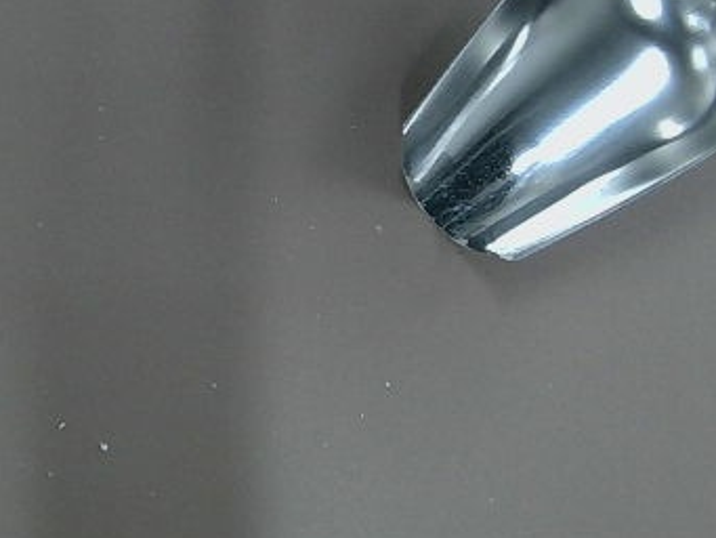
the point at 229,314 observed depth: 0.402 m
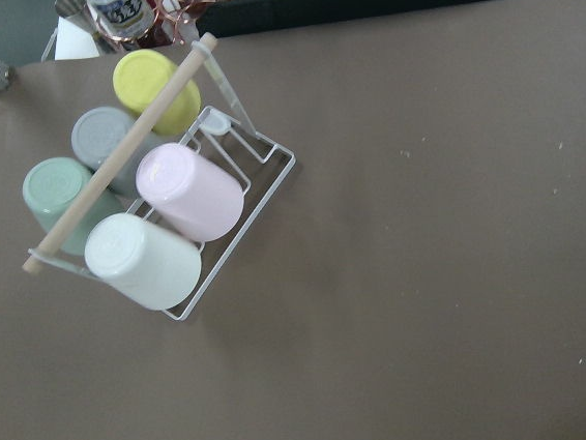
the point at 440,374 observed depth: 0.471 m
